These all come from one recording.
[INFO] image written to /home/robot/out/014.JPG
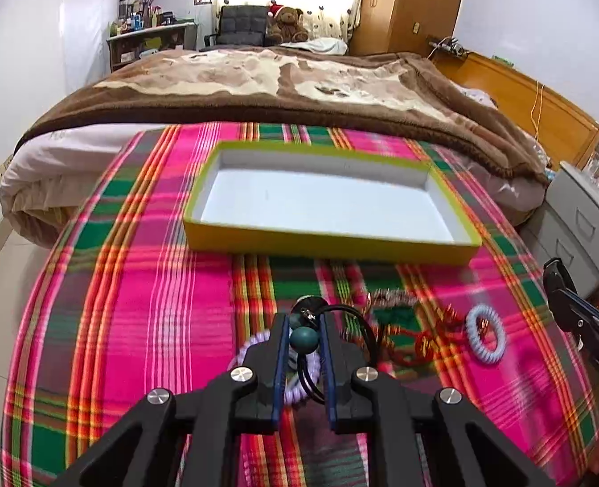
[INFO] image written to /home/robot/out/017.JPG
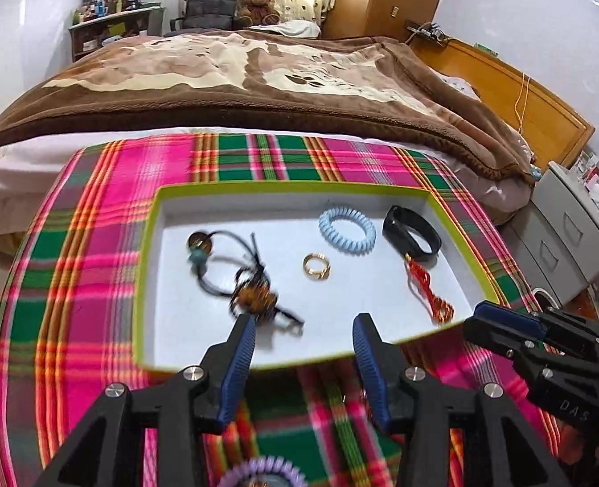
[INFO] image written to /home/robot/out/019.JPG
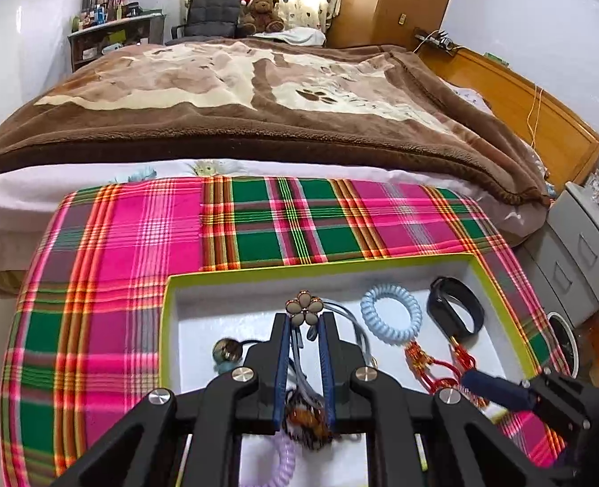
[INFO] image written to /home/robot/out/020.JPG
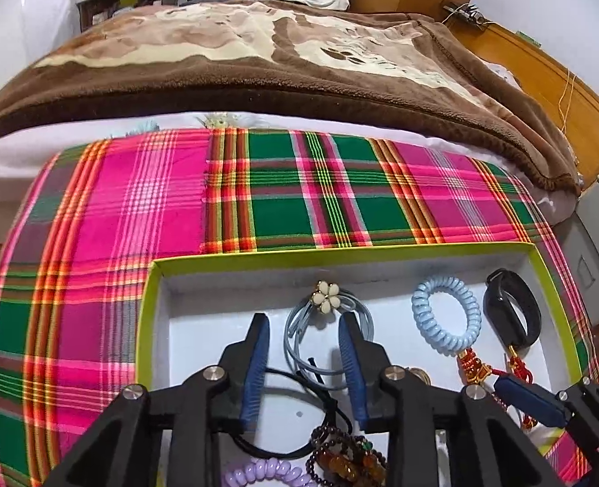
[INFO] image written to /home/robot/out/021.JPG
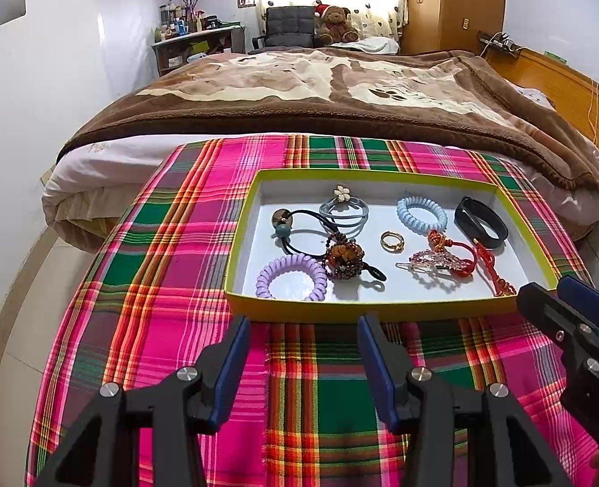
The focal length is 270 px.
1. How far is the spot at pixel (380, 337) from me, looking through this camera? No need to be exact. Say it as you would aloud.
Ten centimetres
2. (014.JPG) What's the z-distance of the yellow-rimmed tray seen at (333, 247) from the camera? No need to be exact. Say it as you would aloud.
Twenty-two centimetres
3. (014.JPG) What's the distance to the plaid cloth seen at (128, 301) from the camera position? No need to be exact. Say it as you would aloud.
Eighteen centimetres
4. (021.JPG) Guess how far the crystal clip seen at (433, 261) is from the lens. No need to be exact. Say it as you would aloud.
Twenty-one centimetres
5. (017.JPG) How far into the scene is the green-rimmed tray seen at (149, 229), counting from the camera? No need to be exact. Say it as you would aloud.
Eighteen centimetres
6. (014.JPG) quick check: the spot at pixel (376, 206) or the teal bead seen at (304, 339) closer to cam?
The teal bead seen at (304, 339)
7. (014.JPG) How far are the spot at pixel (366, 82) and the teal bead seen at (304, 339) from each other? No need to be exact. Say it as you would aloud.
One hundred thirty-one centimetres
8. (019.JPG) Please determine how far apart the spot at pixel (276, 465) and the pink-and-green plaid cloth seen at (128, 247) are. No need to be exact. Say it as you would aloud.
Twenty-one centimetres
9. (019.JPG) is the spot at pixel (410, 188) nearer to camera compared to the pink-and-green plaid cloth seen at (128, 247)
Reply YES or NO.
NO
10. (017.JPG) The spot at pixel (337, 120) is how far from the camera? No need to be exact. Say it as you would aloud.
Forty-eight centimetres
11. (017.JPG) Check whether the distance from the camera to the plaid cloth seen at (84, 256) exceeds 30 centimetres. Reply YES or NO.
NO
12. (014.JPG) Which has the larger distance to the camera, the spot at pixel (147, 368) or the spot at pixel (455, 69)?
The spot at pixel (455, 69)
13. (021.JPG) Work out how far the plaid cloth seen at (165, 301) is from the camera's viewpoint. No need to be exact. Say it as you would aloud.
Twenty centimetres
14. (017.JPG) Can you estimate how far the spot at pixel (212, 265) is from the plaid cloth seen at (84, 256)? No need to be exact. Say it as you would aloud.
Twelve centimetres
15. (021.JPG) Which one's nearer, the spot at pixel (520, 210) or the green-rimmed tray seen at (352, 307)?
The green-rimmed tray seen at (352, 307)
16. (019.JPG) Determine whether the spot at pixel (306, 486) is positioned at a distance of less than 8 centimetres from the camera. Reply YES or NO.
NO
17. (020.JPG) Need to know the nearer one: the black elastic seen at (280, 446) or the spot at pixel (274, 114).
The black elastic seen at (280, 446)
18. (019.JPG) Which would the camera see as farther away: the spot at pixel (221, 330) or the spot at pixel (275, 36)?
The spot at pixel (275, 36)
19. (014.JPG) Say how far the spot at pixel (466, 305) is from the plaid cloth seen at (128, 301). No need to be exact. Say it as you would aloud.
Twenty-nine centimetres
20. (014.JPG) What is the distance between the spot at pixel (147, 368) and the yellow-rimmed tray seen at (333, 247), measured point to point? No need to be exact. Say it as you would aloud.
Seventeen centimetres
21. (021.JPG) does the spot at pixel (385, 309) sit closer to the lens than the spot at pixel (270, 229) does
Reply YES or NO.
YES
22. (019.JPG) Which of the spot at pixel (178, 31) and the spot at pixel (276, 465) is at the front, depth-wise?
The spot at pixel (276, 465)
